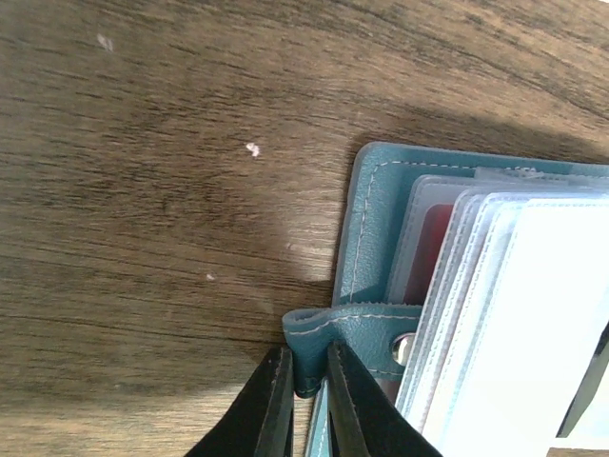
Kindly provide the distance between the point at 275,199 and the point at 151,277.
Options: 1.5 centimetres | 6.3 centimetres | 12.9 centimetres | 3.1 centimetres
3.1 centimetres
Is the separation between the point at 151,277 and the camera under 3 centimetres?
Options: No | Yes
No
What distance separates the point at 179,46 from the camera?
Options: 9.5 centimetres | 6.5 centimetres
6.5 centimetres
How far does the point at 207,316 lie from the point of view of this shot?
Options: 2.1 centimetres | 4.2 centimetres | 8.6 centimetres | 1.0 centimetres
8.6 centimetres
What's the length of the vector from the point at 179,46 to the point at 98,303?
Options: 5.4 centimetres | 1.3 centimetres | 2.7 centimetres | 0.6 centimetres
5.4 centimetres
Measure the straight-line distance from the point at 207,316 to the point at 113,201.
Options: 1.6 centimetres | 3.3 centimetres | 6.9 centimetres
3.3 centimetres
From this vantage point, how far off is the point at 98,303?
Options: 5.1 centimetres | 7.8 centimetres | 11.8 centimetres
7.8 centimetres
